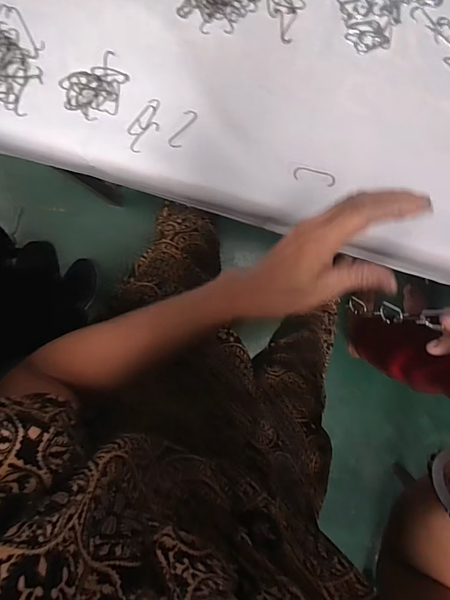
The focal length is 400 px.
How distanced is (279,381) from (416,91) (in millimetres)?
460

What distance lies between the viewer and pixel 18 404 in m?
0.287

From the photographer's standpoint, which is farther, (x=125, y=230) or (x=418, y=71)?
(x=125, y=230)

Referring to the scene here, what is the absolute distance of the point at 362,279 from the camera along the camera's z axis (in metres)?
0.276

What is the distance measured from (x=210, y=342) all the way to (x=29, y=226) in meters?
0.884

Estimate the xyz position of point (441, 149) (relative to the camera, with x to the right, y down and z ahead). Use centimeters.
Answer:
(26.1, -18.1, 45.8)

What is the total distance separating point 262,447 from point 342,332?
2.953ft

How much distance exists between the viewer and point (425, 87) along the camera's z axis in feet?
1.481

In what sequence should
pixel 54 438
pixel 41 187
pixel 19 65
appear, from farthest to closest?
pixel 41 187, pixel 19 65, pixel 54 438

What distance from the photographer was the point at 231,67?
44.0 cm

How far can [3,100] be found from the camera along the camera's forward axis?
432 millimetres

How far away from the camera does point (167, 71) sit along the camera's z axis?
438 millimetres

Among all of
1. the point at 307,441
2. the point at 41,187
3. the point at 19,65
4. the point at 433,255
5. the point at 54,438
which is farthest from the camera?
the point at 41,187

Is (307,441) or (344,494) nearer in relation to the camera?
(307,441)

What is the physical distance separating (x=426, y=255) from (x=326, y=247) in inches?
10.69

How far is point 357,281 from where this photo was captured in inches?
10.91

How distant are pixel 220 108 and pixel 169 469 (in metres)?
0.370

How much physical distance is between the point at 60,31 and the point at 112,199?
31.34 inches

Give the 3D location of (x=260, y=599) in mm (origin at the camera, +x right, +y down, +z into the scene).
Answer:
(24, 195, 273)

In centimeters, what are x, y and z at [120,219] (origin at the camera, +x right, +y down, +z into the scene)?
(-31.2, -24.3, 121.3)

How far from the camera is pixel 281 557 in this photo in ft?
1.010

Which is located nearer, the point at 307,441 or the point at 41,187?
the point at 307,441

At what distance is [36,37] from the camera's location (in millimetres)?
430
